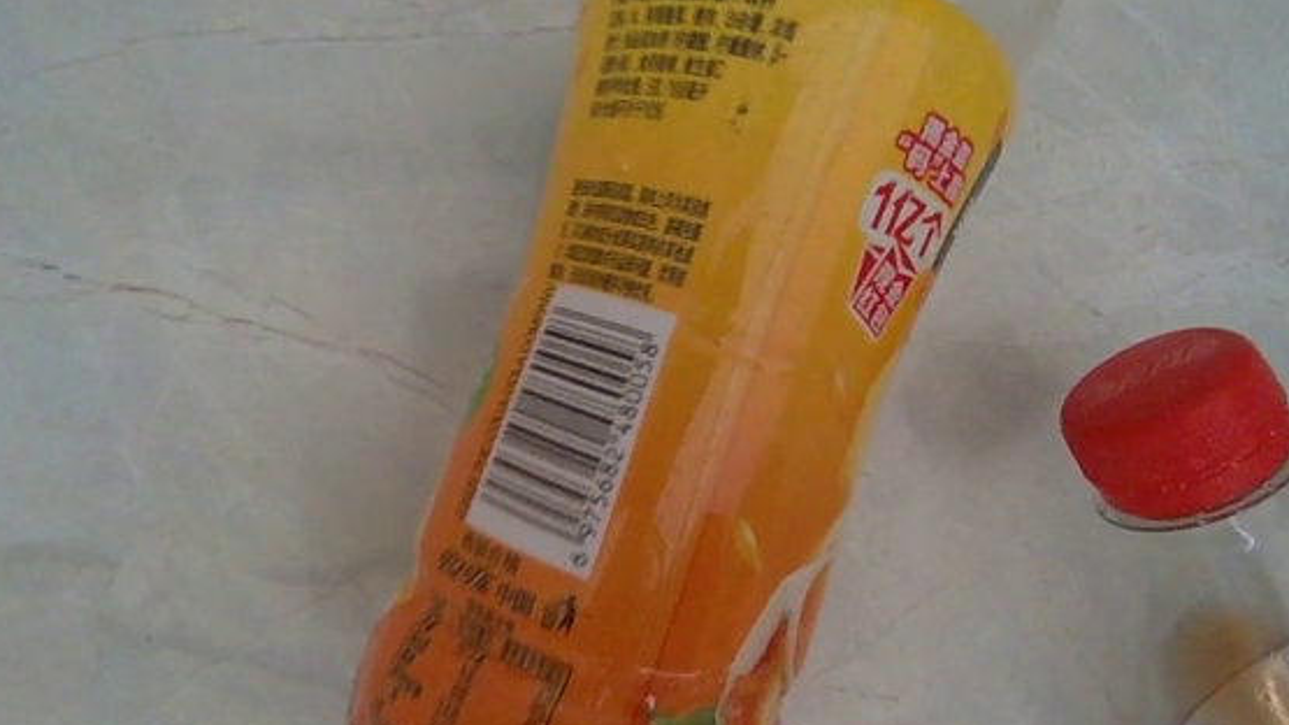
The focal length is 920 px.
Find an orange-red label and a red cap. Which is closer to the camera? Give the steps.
Orange-red label: pixel (783, 133), depth ≈ 10.4 cm
Red cap: pixel (1181, 424), depth ≈ 13.4 cm
Depths: 10.4 < 13.4
Closer to the camera: orange-red label
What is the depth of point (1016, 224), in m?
0.172
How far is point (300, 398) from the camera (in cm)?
16.1
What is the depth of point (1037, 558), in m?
0.182
